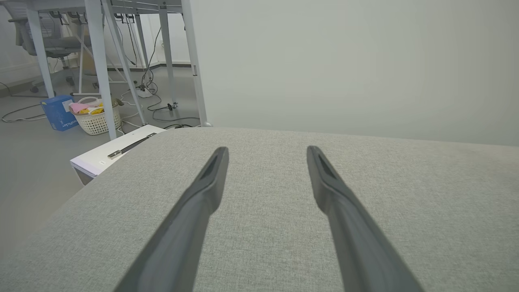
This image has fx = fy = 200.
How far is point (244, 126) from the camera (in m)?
0.754
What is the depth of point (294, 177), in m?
0.310
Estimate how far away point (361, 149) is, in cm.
38.4
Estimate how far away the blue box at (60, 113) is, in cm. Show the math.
True size ≈ 22.4 cm
Opposite edges: (55, 96), (65, 129)
Apparent size = √((65 − 55)² + (129 − 96)²) = 34 px
Depth = focal length × true size / apparent size = 200 × 22.4 / 34 = 131.8 cm
